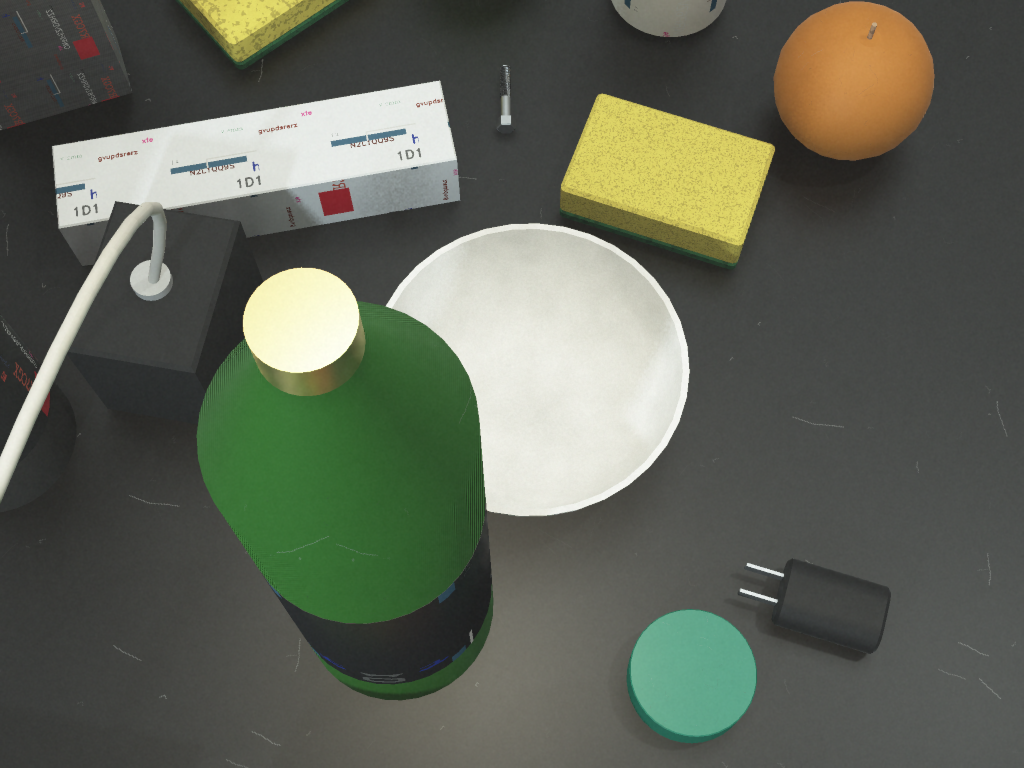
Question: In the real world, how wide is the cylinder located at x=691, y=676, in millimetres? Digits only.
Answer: 56

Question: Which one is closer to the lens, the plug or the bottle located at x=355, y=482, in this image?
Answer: bottle

